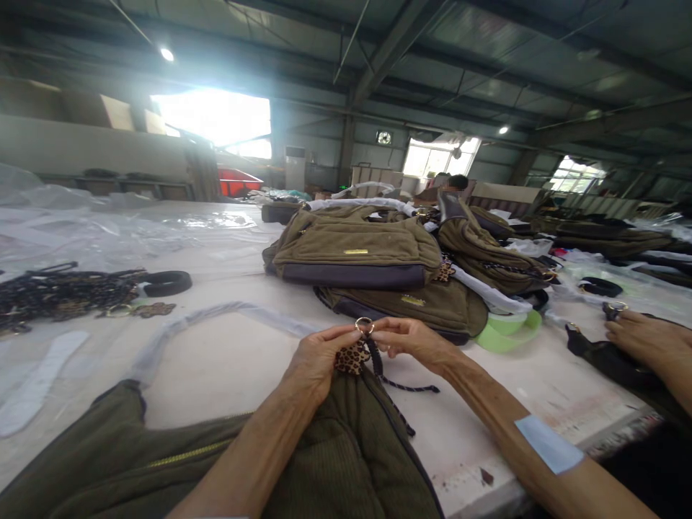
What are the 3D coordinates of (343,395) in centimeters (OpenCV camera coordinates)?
(-0.3, 21.7, 27.4)

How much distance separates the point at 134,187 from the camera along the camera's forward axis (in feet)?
6.394

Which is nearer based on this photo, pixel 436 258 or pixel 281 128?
pixel 436 258

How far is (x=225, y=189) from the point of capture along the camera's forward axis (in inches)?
198.05

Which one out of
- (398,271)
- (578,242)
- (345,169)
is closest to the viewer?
(398,271)

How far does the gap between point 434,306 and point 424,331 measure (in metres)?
0.133

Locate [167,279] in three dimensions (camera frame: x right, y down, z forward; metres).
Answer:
(-0.401, 0.059, 0.527)

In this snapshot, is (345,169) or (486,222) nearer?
(486,222)

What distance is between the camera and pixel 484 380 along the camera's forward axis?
0.255 meters

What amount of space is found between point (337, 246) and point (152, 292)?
413 millimetres

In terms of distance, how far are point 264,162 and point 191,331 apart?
8.045 metres

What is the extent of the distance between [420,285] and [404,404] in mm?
222

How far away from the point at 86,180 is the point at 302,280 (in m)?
2.509

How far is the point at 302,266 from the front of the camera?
42.0 cm

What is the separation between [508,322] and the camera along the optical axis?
17.59 inches

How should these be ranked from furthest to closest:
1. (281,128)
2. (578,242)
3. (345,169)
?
(345,169) > (281,128) > (578,242)

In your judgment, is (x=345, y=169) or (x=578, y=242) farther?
(x=345, y=169)

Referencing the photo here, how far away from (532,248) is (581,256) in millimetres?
216

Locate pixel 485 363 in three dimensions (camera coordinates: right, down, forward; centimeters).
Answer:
(24.5, 24.1, 38.4)

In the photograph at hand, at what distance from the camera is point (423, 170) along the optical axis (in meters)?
7.585

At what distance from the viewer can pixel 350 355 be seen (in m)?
0.301

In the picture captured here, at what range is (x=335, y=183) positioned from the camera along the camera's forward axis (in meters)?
7.862

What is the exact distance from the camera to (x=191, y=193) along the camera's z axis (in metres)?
2.089
